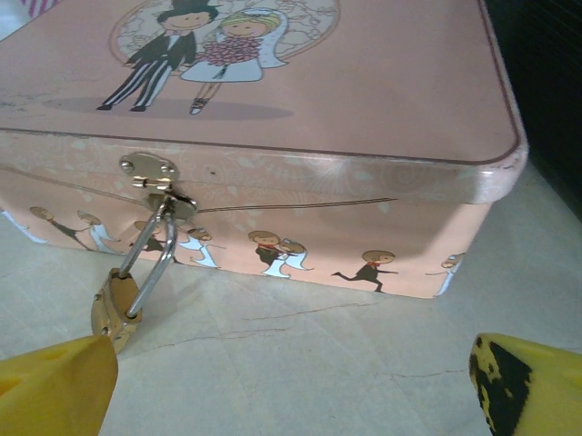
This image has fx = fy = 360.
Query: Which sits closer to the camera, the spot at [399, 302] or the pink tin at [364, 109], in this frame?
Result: The pink tin at [364, 109]
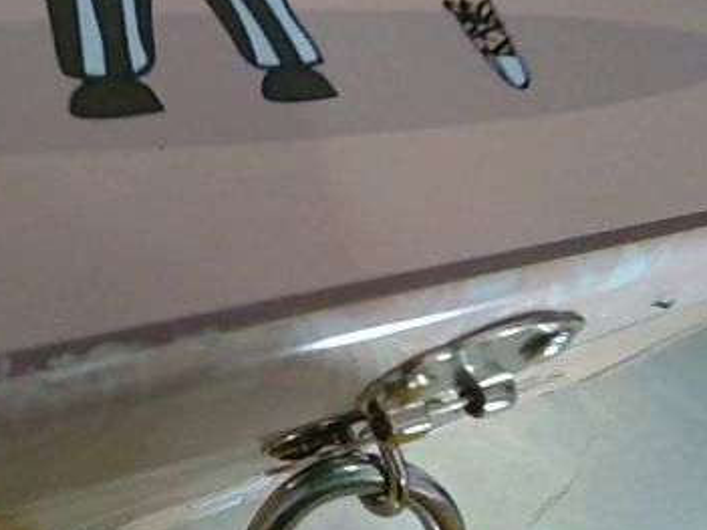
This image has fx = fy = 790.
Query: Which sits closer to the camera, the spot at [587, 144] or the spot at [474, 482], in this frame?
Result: The spot at [587, 144]
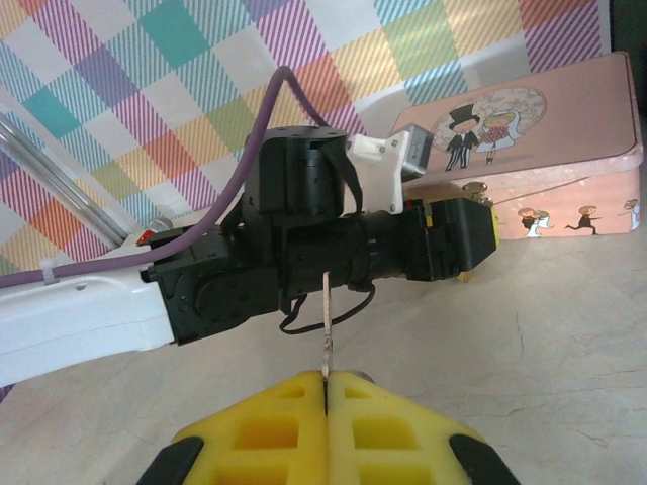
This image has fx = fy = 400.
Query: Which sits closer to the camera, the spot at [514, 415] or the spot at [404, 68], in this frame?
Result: The spot at [514, 415]
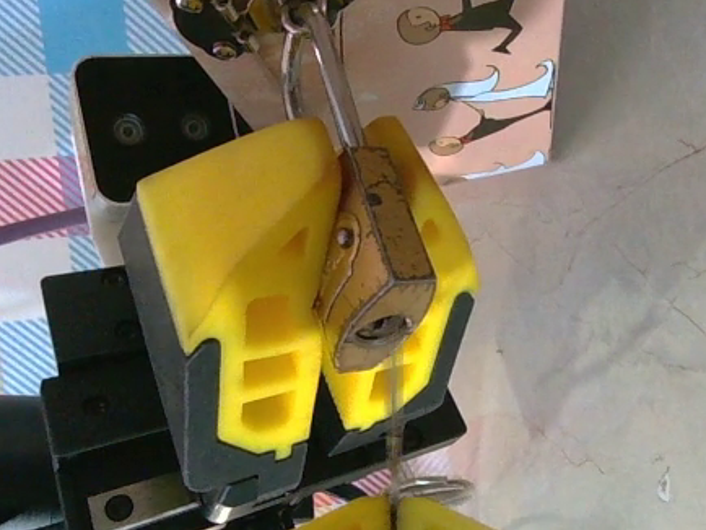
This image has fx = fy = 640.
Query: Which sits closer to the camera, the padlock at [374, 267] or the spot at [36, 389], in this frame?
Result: The padlock at [374, 267]
